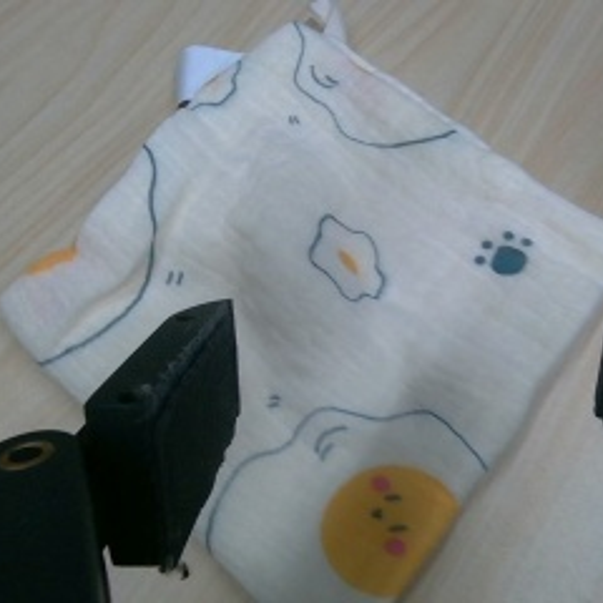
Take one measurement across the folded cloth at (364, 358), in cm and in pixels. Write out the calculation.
Actual size ≈ 13.8 cm
Opposite edges: (127, 172), (495, 460)
Size in the image = √((495 - 127)² + (460 - 172)²) = 467 px
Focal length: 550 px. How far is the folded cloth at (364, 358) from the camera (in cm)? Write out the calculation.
Depth = focal length · actual size / size in the image = 550 · 13.8 / 467 = 16.3 cm
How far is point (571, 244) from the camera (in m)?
0.172
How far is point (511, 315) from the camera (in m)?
0.166
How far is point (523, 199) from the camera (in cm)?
17.6
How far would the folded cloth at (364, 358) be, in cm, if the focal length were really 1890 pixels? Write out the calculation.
Depth = focal length · actual size / size in the image = 1890 · 13.8 / 467 = 55.9 cm
